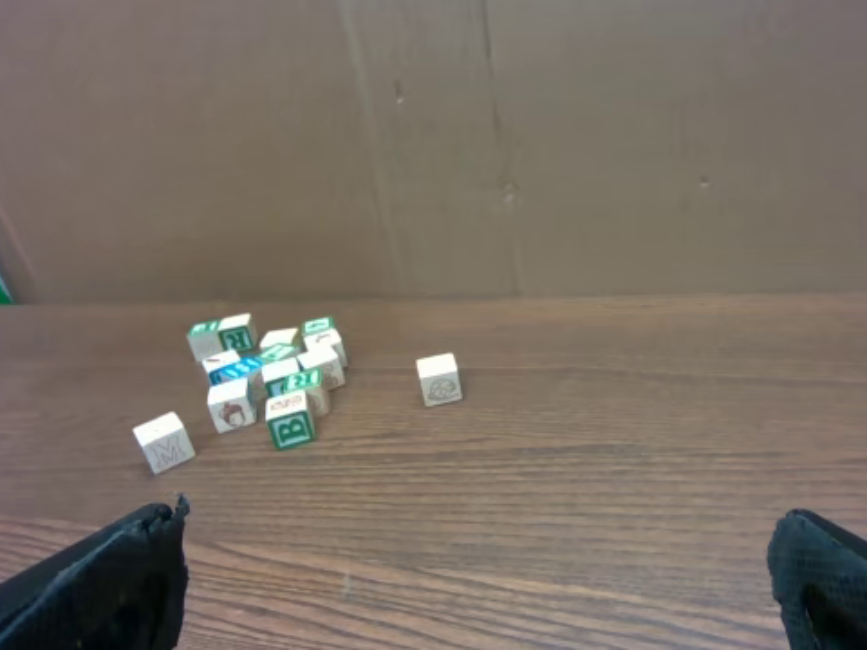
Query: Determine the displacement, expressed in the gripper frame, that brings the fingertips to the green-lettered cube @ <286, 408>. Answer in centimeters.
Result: Left 15.6 centimeters, down 17.1 centimeters, forward 30.1 centimeters.
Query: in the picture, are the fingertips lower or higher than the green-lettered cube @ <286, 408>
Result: Lower.
